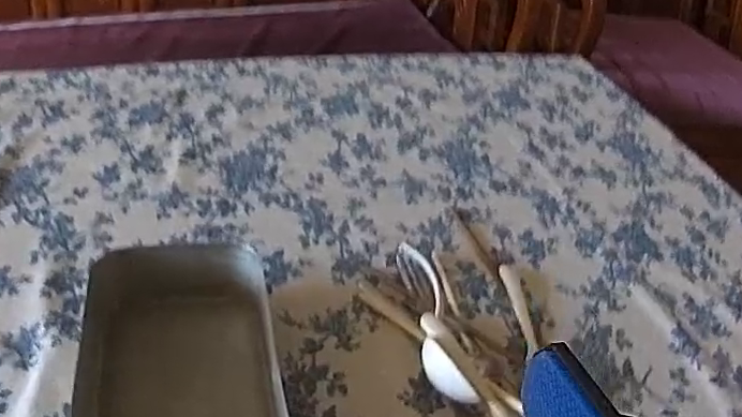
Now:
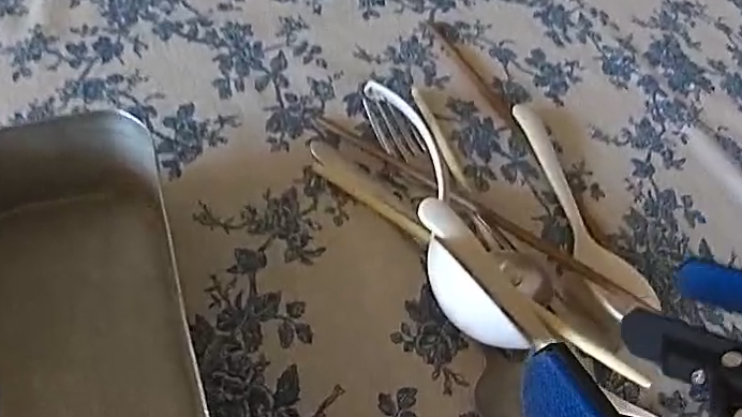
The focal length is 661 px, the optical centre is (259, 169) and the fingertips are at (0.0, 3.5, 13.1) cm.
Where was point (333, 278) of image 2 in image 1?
[364, 360]
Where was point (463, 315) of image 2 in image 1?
[444, 384]
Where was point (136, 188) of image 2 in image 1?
[247, 296]
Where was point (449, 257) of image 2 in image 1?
[437, 348]
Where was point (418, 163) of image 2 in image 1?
[426, 297]
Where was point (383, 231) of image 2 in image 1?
[399, 336]
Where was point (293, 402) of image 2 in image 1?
out of view
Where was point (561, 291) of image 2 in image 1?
[512, 379]
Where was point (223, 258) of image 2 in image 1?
[296, 343]
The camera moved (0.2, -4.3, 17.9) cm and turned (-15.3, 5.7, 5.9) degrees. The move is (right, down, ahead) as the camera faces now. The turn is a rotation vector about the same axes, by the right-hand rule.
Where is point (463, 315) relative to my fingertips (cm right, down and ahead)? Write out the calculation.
Match in image 1: (444, 384)
Lens distortion: noticeable, but triangulation still works here
With the camera's turn undone = (444, 384) rotated by (15.3, -5.7, -5.9) degrees = (379, 183)
Disparity in y = 183 - 315 = -132 px
Pixels from centre = 183 - 169 = 14 px
Depth = (focal length × move down - pixels from centre × move ahead) / disparity = (661 × (-4.3) - 14 × 17.9) / (-132) = (-2842.3 - 250.6) / (-132) = -3092.9 / (-132) = 23.4 cm
Right of the camera ≈ 7.6 cm
Down from the camera ≈ 5.4 cm
Offset = (right, down, depth) - fingertips = (7.6, 5.4, 23.4) - (0.0, 3.5, 13.1) = (7.6, 1.9, 10.3) cm
Between the fingers? no
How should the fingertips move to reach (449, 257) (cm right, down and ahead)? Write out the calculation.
Match in image 1: (437, 348)
Lens distortion: too large to triangulate
Depth by eye ≈ 24.4 cm
Right of the camera ≈ 7.3 cm
Down from the camera ≈ 3.4 cm
Offset = (right, down, depth) - fingertips = (7.3, 3.4, 24.4) - (0.0, 3.5, 13.1) = (7.3, -0.1, 11.3) cm
Between the fingers? no
